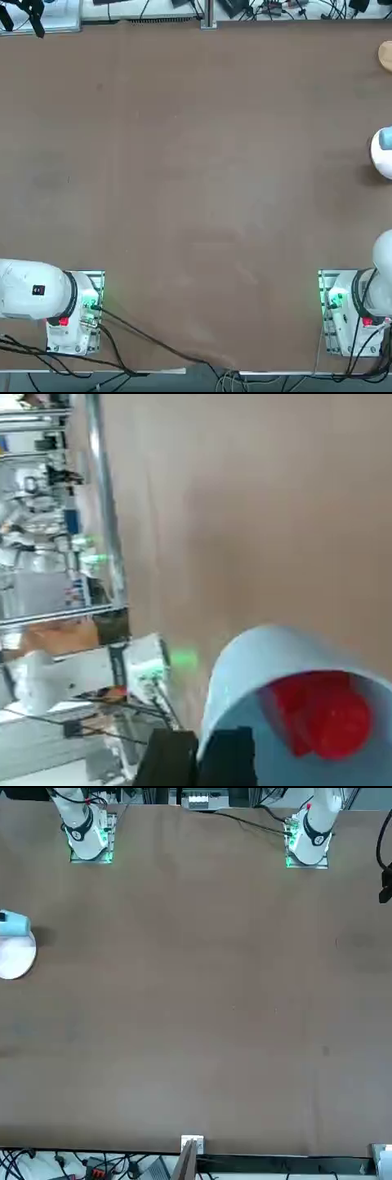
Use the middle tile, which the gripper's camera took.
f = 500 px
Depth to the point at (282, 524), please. 54 cm.
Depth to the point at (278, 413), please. 51 cm.
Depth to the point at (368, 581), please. 40 cm.
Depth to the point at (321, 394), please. 43 cm.
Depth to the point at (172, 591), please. 117 cm.
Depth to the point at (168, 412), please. 95 cm.
